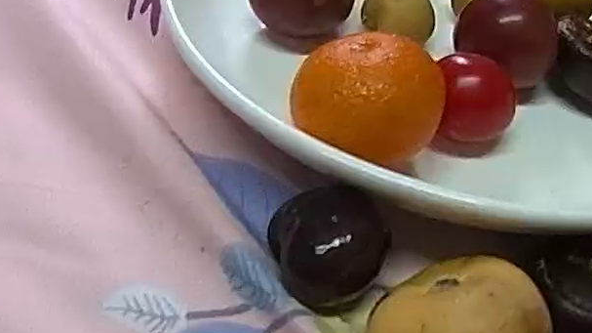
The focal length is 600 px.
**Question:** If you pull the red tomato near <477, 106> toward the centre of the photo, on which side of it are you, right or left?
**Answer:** left

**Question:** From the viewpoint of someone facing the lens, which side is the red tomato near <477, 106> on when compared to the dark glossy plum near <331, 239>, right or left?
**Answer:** left

